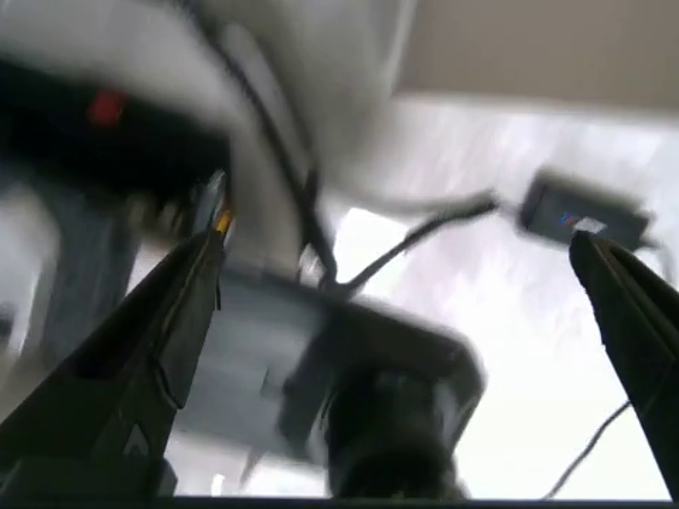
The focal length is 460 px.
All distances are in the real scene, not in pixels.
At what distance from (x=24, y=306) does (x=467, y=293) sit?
69.5 centimetres

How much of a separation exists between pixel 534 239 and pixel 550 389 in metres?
0.35

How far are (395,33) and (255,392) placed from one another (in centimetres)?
56.5

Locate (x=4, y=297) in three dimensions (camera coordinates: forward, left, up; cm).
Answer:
(36.4, 25.2, -3.3)

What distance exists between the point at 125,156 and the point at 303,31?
338mm

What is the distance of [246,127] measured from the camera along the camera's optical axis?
1.742 ft

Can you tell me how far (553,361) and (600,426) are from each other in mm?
220

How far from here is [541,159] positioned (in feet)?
2.52

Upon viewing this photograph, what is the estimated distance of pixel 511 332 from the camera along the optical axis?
2.940ft

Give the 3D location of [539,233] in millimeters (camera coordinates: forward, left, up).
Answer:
(784, -346, 35)

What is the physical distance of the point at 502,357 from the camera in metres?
0.92

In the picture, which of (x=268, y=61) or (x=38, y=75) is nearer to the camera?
(x=38, y=75)

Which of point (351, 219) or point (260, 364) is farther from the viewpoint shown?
point (351, 219)

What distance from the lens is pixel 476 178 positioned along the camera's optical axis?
0.78 meters

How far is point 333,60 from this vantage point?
705 millimetres

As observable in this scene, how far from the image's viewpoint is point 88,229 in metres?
0.35

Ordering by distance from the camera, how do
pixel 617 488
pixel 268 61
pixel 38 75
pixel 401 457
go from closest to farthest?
pixel 401 457 < pixel 38 75 < pixel 268 61 < pixel 617 488

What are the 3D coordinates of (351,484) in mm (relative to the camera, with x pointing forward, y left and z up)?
(275, -7, -136)

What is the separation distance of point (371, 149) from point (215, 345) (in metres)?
0.50

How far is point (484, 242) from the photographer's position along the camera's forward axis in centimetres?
82.4

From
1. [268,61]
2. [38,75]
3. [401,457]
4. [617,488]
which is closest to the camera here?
[401,457]

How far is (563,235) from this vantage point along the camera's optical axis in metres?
0.78

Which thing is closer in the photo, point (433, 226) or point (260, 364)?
point (260, 364)
